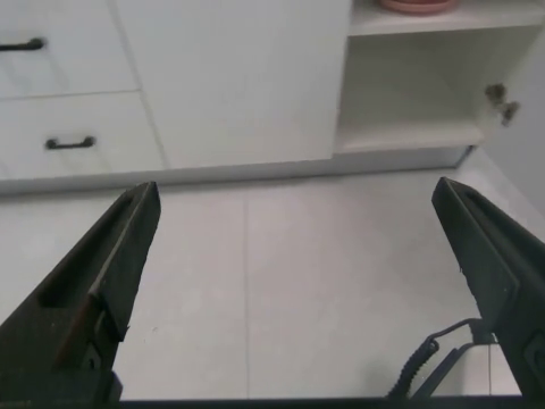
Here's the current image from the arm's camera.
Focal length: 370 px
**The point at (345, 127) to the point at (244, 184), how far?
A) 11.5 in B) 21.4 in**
A) 11.5 in

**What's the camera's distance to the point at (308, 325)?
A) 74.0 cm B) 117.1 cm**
A) 74.0 cm

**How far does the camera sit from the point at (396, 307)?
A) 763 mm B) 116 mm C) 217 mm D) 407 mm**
A) 763 mm

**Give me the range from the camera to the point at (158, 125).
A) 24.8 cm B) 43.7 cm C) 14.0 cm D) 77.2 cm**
D) 77.2 cm

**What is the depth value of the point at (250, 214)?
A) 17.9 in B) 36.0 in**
B) 36.0 in

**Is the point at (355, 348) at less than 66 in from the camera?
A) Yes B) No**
A) Yes

